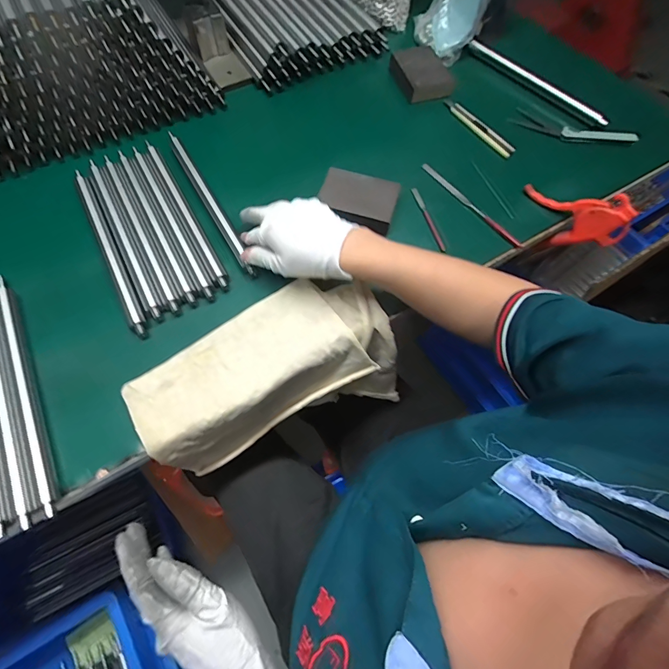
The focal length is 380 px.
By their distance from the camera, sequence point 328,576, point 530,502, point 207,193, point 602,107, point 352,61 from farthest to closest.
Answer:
point 602,107
point 352,61
point 207,193
point 328,576
point 530,502

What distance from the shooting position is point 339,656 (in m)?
0.231

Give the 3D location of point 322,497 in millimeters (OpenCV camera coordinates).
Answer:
(-18, 220, 521)

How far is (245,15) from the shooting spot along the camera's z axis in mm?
588

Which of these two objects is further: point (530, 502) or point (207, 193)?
point (207, 193)

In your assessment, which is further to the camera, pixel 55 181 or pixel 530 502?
pixel 55 181

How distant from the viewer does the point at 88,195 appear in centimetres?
46.9

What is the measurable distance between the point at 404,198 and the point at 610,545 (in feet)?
1.468

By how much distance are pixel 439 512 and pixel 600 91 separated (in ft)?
2.723

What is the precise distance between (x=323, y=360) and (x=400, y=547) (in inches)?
8.17

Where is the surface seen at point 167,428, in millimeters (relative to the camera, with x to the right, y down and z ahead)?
(-161, 90, 360)

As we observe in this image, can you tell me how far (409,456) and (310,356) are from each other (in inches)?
6.05

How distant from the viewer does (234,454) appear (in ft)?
1.479

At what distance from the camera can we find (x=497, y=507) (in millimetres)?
206

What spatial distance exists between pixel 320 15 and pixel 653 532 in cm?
78.8

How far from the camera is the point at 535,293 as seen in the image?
0.350m

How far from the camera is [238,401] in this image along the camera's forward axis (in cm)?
38.1

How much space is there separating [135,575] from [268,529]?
0.654ft

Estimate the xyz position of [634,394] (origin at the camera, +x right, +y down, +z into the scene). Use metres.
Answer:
(0.162, 0.032, 0.213)

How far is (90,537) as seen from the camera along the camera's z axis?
0.883 metres

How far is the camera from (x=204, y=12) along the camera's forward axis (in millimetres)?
552

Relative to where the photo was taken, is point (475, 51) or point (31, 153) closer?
point (31, 153)

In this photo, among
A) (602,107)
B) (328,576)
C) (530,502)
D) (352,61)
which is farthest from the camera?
(602,107)
